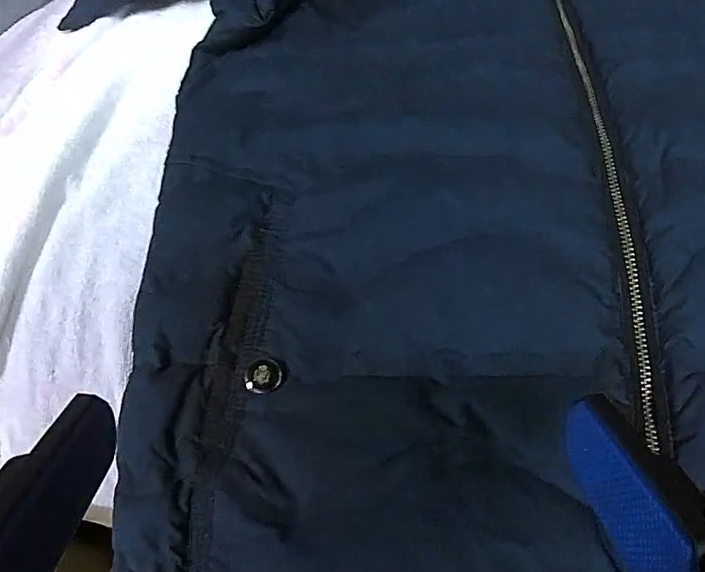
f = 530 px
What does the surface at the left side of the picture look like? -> Soft, whitish fabric with faint pink patches
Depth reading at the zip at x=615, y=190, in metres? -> 0.211 m
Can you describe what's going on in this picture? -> A dark navy padded jacket is laid out on pale, soft-looking fabric, with a brass-coloured zip on the right and a round button by the pocket opening. Two gripper fingers reach in from the lower corners, the right one showing a bright blue textured pad.
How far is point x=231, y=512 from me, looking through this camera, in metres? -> 0.179 m
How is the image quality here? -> Slightly soft and grainy, with bright fabric at left
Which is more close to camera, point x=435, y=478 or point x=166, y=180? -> Point x=435, y=478
